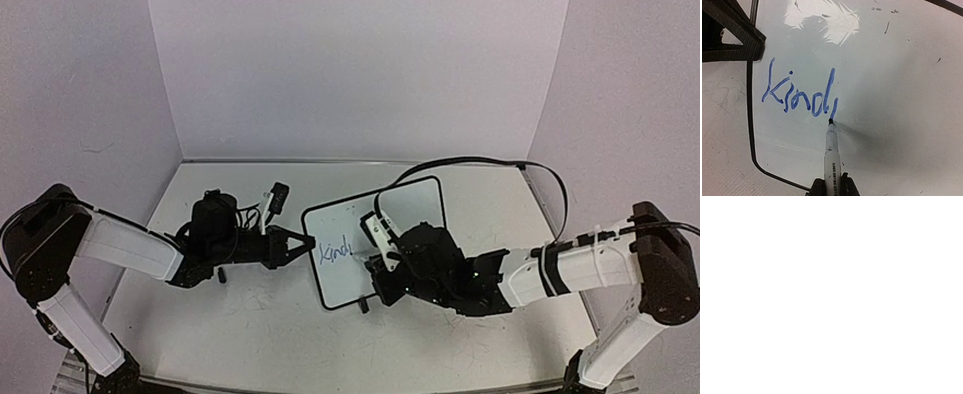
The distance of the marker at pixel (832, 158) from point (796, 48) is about 7.6 centimetres.
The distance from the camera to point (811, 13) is 10.5 centimetres.
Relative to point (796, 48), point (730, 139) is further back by 11.2 centimetres.
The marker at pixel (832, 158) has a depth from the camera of 9.9 centimetres.
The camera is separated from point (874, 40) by 10.5 centimetres.
